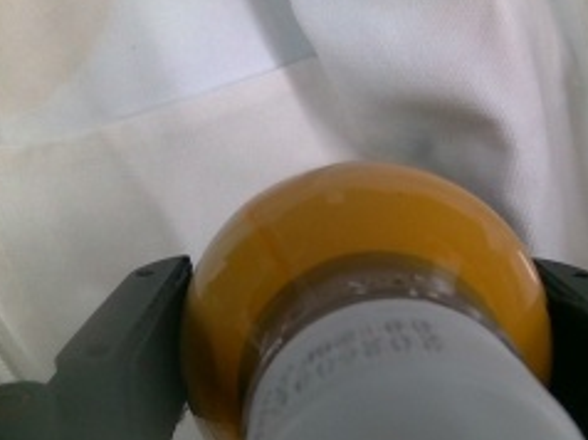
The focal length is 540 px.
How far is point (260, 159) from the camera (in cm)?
20.2
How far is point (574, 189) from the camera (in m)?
0.157
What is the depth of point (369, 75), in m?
0.145
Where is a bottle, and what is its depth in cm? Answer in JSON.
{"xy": [394, 433], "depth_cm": 5.2}
